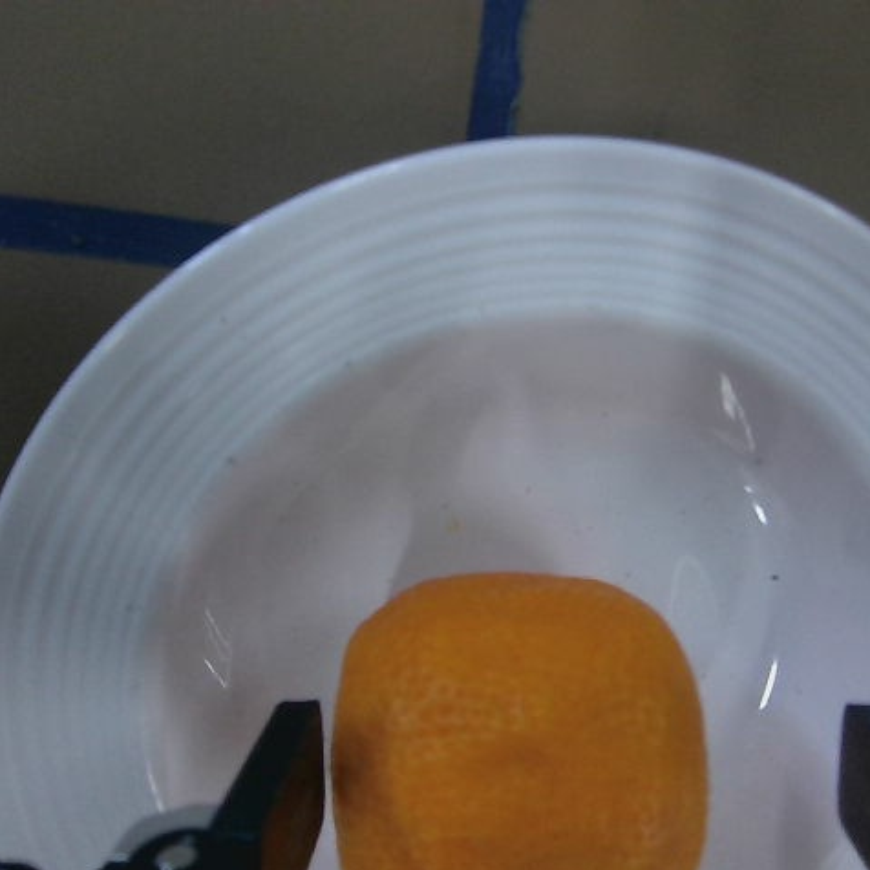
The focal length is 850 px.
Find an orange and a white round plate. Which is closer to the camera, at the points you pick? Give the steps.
Orange: at (518, 726), depth ≈ 15.4 cm
White round plate: at (627, 364), depth ≈ 18.3 cm
Compare the depths: 15.4 < 18.3
Answer: orange
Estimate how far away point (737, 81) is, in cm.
19.3
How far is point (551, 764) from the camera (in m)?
0.15
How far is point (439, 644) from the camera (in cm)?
16.1
